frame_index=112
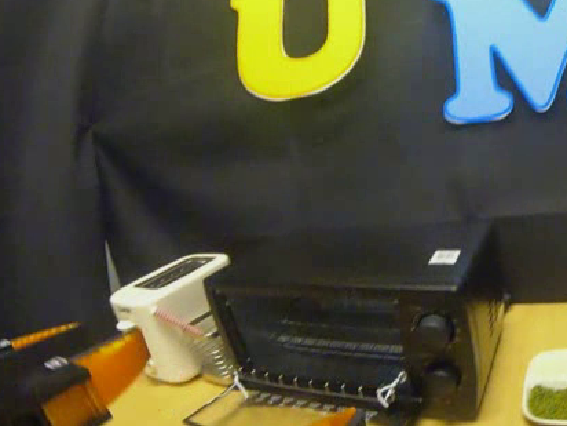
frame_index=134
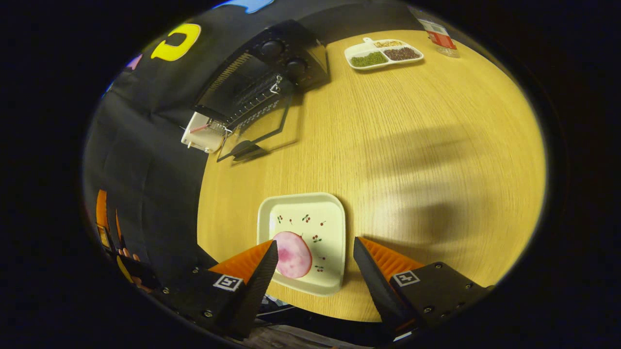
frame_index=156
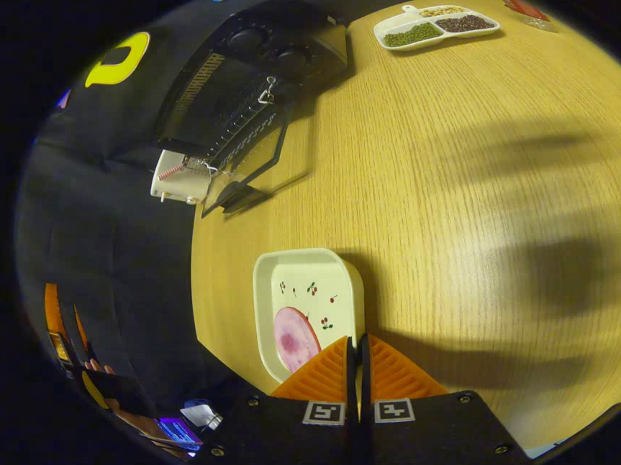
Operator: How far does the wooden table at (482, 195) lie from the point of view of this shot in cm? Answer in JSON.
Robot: {"value_cm": 11.2}
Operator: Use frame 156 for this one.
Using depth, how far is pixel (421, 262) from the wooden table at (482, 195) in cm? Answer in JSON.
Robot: {"value_cm": 6.5}
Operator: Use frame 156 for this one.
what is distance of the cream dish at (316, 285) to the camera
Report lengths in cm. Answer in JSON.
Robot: {"value_cm": 18.4}
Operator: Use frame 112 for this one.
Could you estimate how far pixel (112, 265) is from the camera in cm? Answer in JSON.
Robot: {"value_cm": 106.4}
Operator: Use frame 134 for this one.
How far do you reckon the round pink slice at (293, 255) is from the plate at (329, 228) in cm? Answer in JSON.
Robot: {"value_cm": 6.8}
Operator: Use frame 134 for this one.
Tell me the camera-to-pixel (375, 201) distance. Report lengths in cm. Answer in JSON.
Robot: {"value_cm": 16.0}
